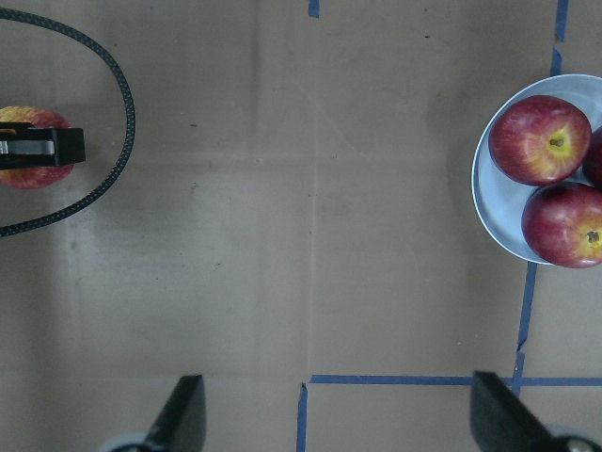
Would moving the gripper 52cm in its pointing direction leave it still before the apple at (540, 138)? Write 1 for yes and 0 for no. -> 0
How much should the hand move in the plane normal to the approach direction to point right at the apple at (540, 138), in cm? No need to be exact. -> It's 18cm to the right and 11cm up in the gripper's frame.
